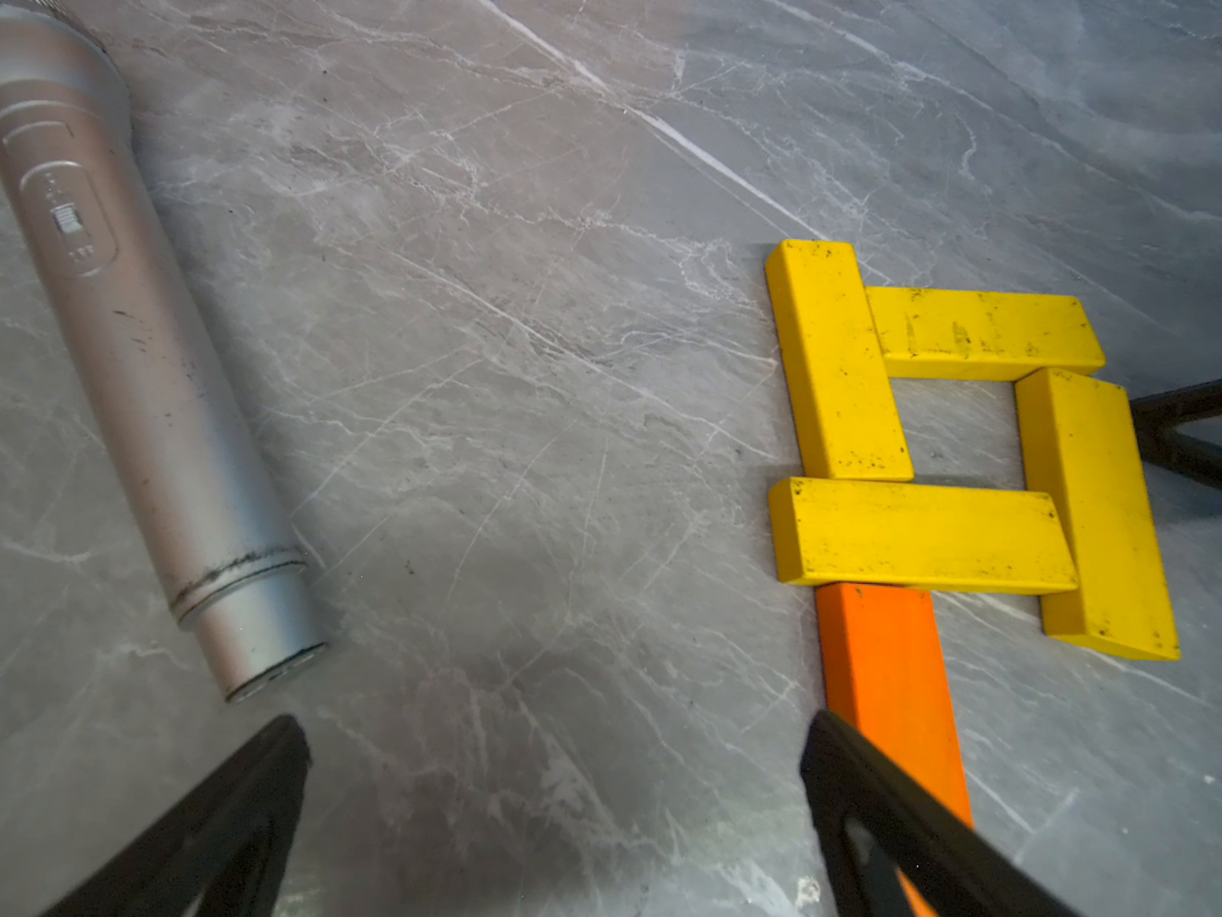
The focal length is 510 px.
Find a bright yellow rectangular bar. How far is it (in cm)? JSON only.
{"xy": [1081, 450], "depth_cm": 17.8}
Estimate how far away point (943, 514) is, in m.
0.163
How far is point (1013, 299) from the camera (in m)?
0.198
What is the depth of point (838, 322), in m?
0.185
